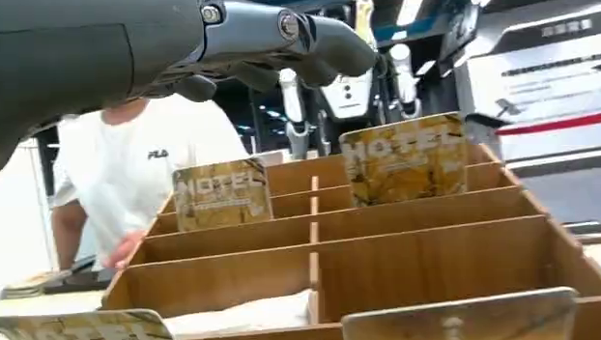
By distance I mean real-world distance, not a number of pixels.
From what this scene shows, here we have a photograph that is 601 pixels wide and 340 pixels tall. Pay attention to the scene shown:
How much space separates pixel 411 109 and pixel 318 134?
0.469 meters

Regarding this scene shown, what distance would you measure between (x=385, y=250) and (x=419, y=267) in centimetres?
1.6

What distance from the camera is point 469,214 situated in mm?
197

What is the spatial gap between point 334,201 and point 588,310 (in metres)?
0.121

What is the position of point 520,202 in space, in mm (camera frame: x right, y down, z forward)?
(97, 14, 195)

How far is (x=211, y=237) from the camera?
217 mm

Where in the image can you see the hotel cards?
[405, 159]

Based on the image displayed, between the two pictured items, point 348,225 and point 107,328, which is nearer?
point 107,328

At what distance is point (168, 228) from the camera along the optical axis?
24.7cm

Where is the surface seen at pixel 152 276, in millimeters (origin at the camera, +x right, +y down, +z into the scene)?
(-73, 52, 198)

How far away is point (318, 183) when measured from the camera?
0.255 meters

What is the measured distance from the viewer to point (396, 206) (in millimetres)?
202

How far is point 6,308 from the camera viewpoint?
0.521 meters

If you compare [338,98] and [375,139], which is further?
[338,98]

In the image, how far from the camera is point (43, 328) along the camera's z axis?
0.106m

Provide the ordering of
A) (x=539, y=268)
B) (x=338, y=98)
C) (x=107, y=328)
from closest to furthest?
(x=107, y=328) → (x=539, y=268) → (x=338, y=98)

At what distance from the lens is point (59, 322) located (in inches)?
4.07
